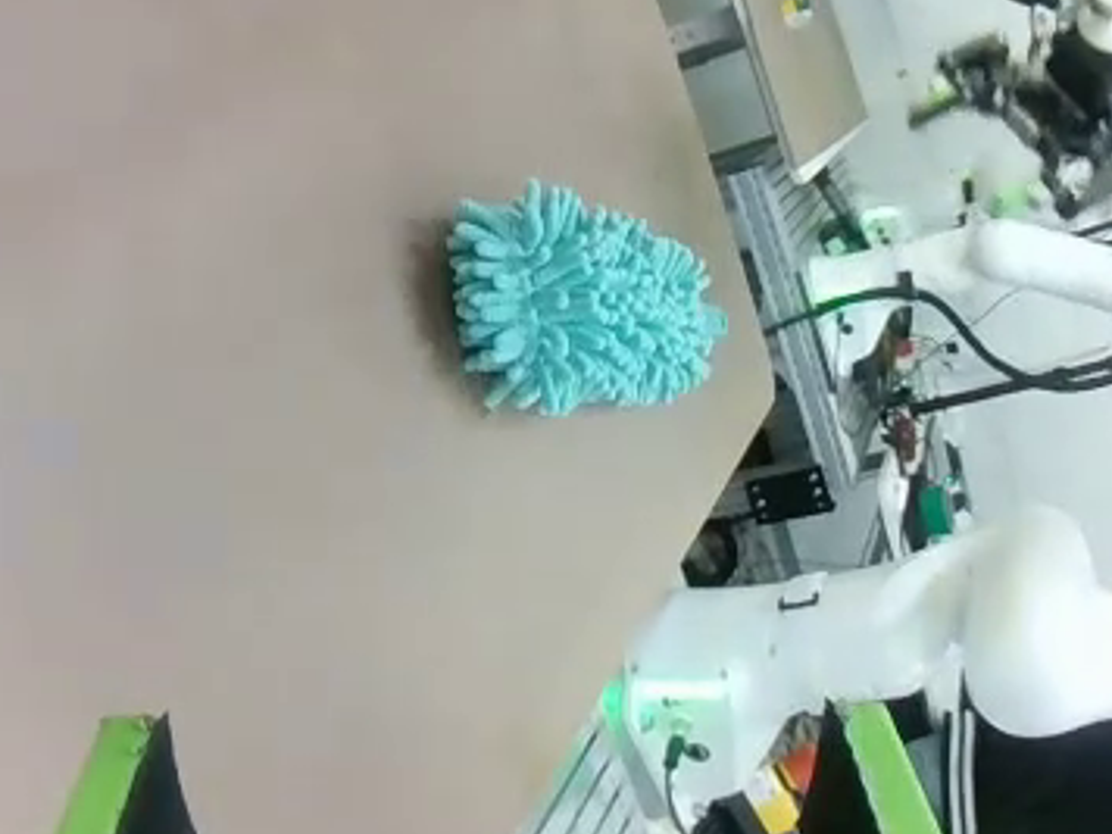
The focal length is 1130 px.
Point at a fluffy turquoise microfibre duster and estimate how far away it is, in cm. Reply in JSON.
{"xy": [579, 307], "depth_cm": 56.7}
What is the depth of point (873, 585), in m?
0.867
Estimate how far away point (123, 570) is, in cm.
33.6
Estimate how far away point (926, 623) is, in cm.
82.6
